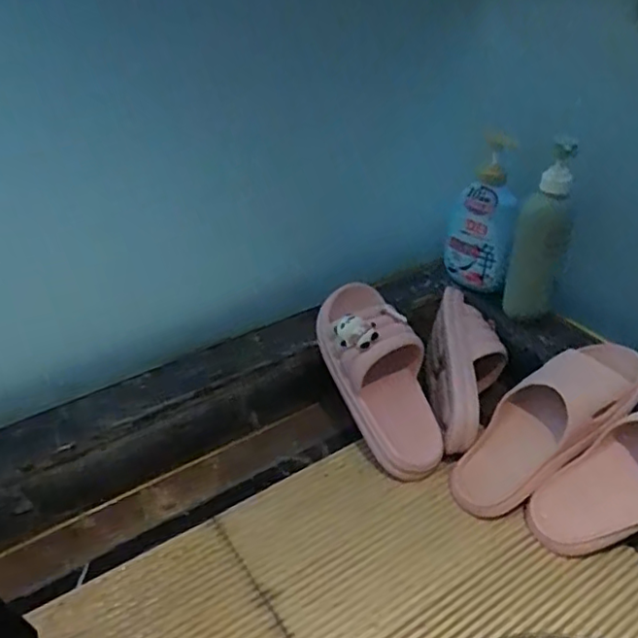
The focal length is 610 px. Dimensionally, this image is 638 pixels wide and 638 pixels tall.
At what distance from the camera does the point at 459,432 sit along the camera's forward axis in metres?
0.700

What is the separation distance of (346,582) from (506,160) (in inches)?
20.89

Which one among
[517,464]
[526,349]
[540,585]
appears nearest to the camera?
[540,585]

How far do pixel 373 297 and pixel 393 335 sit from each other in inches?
2.54

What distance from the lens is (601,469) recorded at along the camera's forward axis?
0.638 m

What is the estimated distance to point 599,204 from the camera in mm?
724

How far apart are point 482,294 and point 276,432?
33.2 centimetres

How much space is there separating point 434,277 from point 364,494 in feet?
1.107

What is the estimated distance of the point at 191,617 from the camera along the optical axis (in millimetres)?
582

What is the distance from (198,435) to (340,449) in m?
0.170

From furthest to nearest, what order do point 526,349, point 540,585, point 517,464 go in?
point 526,349
point 517,464
point 540,585

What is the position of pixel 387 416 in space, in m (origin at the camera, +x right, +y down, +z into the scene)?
(0.082, 0.115, 0.727)

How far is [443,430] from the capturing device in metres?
0.726

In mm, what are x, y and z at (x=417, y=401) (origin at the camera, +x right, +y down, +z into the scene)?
(117, 99, 732)

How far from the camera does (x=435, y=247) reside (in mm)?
861

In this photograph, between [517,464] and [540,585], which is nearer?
[540,585]

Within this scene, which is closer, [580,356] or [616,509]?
[616,509]

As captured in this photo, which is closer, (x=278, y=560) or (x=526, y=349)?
(x=278, y=560)

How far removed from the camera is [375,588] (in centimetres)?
60.7

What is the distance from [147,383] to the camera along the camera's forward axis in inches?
28.03

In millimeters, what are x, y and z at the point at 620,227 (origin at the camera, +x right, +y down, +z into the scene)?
(356, -108, 720)

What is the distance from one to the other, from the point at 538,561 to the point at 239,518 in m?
0.316

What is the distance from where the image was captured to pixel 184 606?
59.1cm
